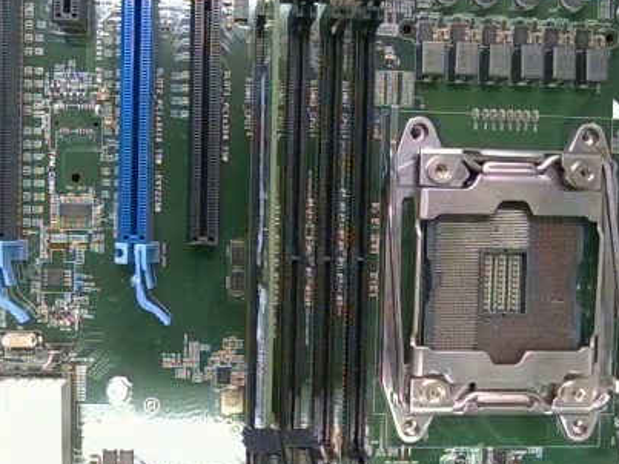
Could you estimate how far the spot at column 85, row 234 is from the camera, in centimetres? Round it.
Roughly 18 centimetres.
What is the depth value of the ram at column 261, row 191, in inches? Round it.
Roughly 7 inches.
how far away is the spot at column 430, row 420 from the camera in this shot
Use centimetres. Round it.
Roughly 20 centimetres.
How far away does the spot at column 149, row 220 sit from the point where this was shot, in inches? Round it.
Roughly 7 inches.
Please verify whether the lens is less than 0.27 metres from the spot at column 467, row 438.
Yes.
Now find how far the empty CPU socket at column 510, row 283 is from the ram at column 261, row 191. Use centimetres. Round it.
Roughly 8 centimetres.
